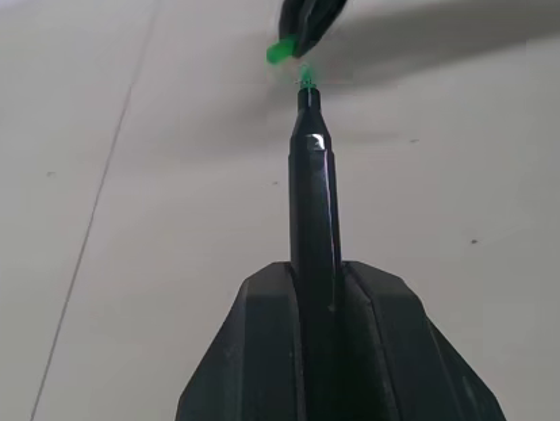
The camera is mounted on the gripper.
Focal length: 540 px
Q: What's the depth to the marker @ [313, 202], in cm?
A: 10.0 centimetres or so.
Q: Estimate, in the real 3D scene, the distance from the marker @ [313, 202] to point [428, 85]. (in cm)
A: Estimated: 23.5 centimetres.
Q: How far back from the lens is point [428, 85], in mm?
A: 310 millimetres, roughly.
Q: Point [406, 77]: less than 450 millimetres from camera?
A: yes
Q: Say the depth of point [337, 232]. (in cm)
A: Approximately 9.7 centimetres.
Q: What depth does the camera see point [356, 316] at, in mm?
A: Looks like 78 millimetres.
